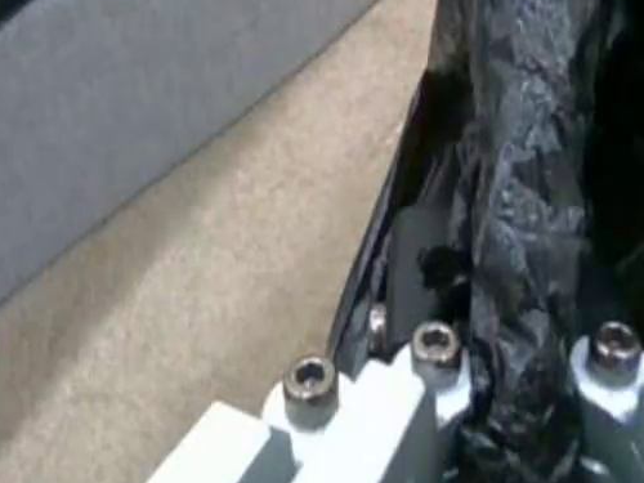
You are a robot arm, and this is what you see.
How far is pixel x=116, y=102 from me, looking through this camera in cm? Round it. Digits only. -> 55
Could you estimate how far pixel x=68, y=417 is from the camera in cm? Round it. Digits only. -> 51
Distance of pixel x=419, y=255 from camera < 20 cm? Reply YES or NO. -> YES.
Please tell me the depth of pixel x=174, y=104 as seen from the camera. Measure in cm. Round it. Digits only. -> 59
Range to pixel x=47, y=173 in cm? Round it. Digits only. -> 53
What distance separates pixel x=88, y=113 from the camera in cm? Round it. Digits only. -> 53
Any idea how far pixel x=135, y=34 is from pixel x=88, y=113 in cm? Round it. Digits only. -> 6
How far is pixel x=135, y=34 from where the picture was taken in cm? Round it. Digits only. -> 53
